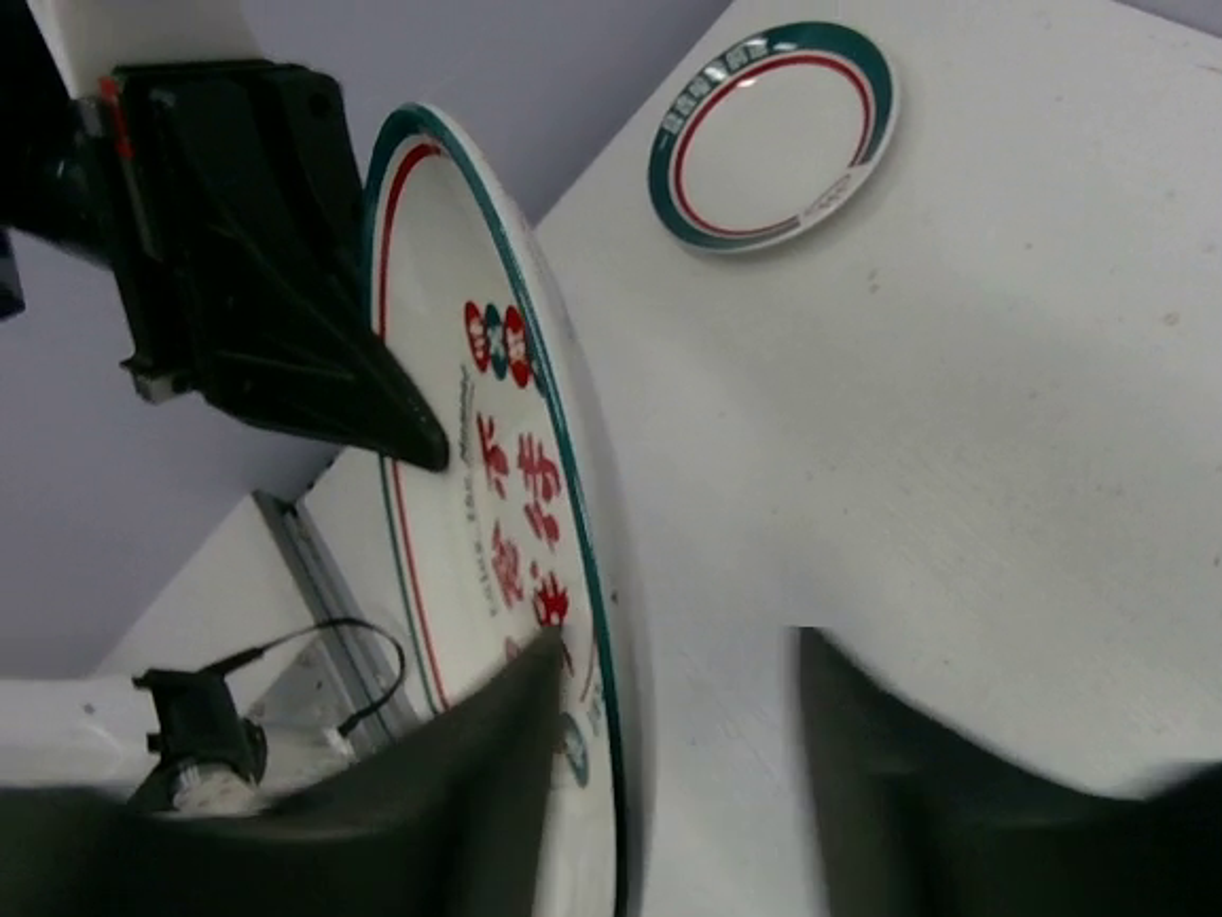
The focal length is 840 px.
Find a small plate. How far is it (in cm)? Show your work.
Pixel: (778, 128)
Edge pixels: (656, 213), (885, 61)
Apparent size = √((885 − 656)² + (213 − 61)²) = 275 px
Physical size ≈ 19.5 cm
Distance = focal length × physical size ÷ apparent size = 840 × 19.5 ÷ 275 = 59.6 cm
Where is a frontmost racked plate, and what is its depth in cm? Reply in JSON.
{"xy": [458, 538], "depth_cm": 25.6}
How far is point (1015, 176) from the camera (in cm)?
53.2
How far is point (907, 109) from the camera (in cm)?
58.6
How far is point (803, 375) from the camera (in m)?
0.56
